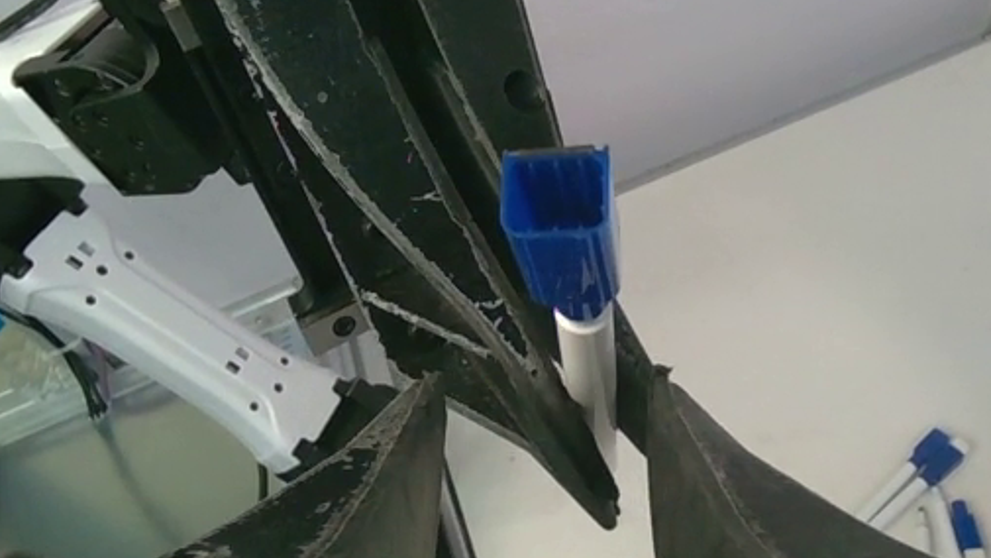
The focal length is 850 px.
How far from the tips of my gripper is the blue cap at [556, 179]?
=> 5.4 cm.
